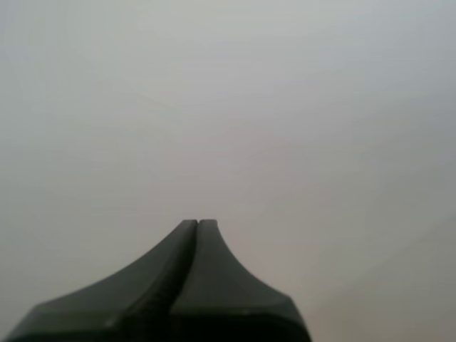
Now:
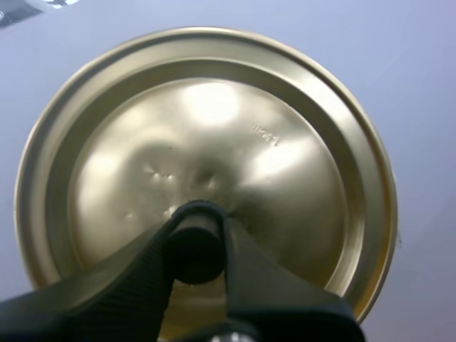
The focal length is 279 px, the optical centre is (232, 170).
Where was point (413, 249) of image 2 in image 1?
[435, 223]
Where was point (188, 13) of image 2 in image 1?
out of view
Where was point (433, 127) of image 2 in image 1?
out of view
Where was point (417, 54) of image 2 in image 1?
out of view
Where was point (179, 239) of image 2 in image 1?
moved
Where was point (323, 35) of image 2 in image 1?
out of view
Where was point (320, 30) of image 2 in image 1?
out of view
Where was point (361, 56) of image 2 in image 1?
out of view
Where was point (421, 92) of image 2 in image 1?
out of view
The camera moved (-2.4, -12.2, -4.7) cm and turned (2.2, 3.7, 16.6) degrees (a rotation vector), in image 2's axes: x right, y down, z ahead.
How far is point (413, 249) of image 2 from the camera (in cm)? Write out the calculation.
Same point in image 1: (435, 223)
Lens distortion: small
Without the rotation = (435, 223) rotated by (-2.2, -3.7, -16.6) degrees = (417, 176)
Disparity in y = 176 − 249 = -73 px
Pixels from centre = 176 − 170 = 6 px
Depth = (focal length × move down − pixels from centre × move ahead) / disparity = (279 × (-12.2) − 6 × (-4.7)) / (-73) = (-3403.8 − (-28.2)) / (-73) = -3375.6 / (-73) = 46.2 cm
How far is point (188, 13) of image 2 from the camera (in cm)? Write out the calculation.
Same point in image 1: out of view, so can't triangulate
Depth by eye ≈ 37.0 cm
